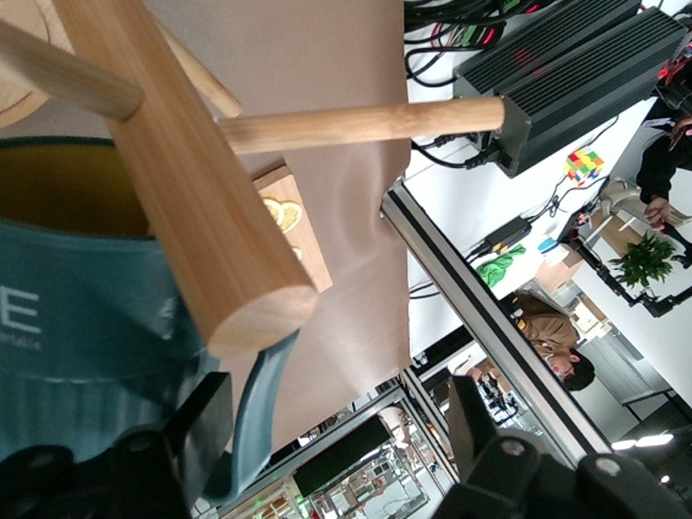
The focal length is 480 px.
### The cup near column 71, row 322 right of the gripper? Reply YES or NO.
NO

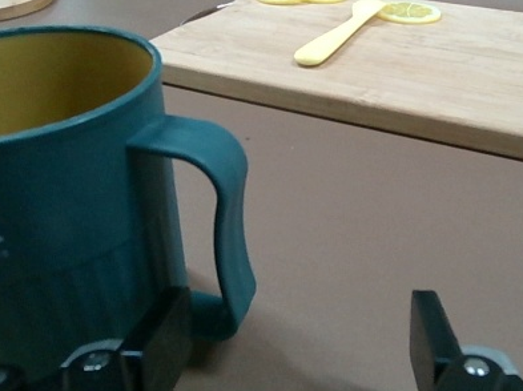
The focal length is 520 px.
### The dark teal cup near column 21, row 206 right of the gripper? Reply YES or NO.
NO

